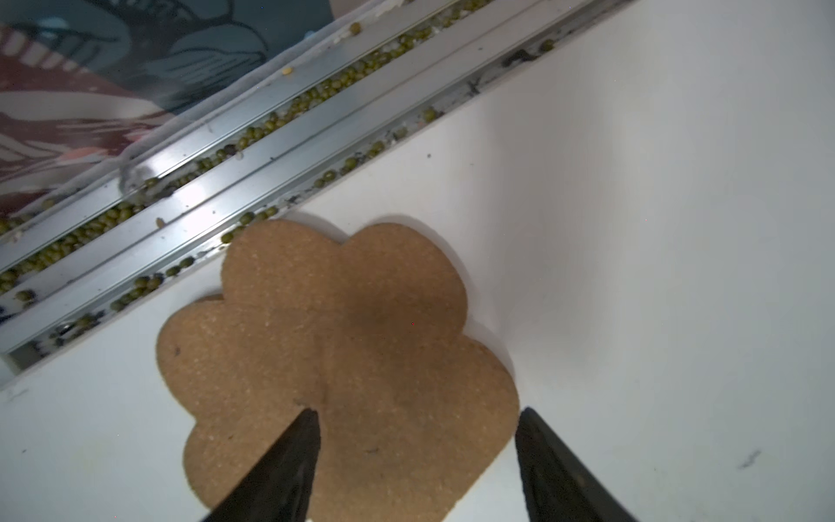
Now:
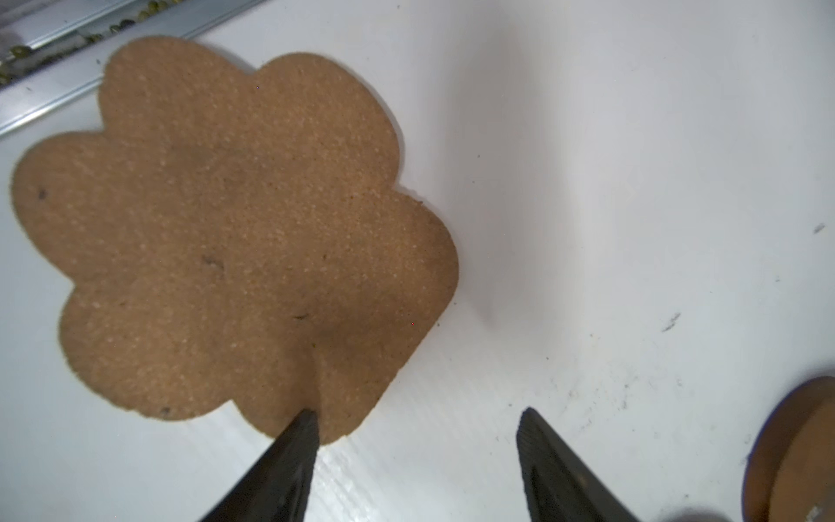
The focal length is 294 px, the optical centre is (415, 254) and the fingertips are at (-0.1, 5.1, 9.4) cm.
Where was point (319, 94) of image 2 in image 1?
[398, 258]
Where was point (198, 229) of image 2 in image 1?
[291, 377]
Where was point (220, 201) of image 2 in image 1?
[310, 354]
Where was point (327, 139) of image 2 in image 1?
[403, 297]
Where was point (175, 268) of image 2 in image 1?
[272, 408]
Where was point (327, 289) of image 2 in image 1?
[396, 428]
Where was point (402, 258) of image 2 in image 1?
[465, 401]
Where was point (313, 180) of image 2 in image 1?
[389, 333]
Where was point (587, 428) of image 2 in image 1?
out of view
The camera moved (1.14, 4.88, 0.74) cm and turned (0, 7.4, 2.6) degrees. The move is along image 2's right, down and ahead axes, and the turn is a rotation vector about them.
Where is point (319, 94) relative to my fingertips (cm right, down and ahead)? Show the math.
In image 1: (398, 258)
Lens distortion: small
Without the rotation = (398, 258) rotated by (0, -7.4, -2.6) degrees = (360, 260)
Parallax in y = 260 - 94 = 166 px
Pixels from centre = 260 - 254 = 6 px
Depth = (focal length × move down - pixels from centre × move ahead) / parallax = (294 × 4.88 - 6 × 0.74) / 166 = (1434.72 - 4.44) / 166 = 1430.28 / 166 = 8.6 cm
Right of the camera ≈ -2.8 cm
Down from the camera ≈ -4.4 cm
From the fingertips = (right, down, depth) - fingertips = (-2.8, -4.4, 8.6) - (-0.1, 5.1, 9.4) = (-2.7, -9.5, -0.8) cm
If I closed now, would that point be between the fingertips? no
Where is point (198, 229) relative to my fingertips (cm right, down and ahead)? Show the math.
In image 1: (291, 377)
Lens distortion: small
Without the rotation = (291, 377) rotated by (0, -7.4, -2.6) degrees = (250, 392)
Parallax in y = 392 - 229 = 163 px
Pixels from centre = 392 - 254 = 138 px
Depth = (focal length × move down - pixels from centre × move ahead) / parallax = (294 × 4.88 - 138 × 0.74) / 163 = (1434.72 - 102.12) / 163 = 1332.6 / 163 = 8.2 cm
Right of the camera = (x - centre x) × depth / focal length = (198 - 415) × 8.2 / 294 = -6.1 cm
Down from the camera = (y - centre y) × depth / focal length = (229 - 254) × 8.2 / 294 = -0.7 cm
From the fingertips = (right, down, depth) - fingertips = (-6.1, -0.7, 8.2) - (-0.1, 5.1, 9.4) = (-6.0, -5.8, -1.2) cm
If I closed now, would that point be between the fingertips? no
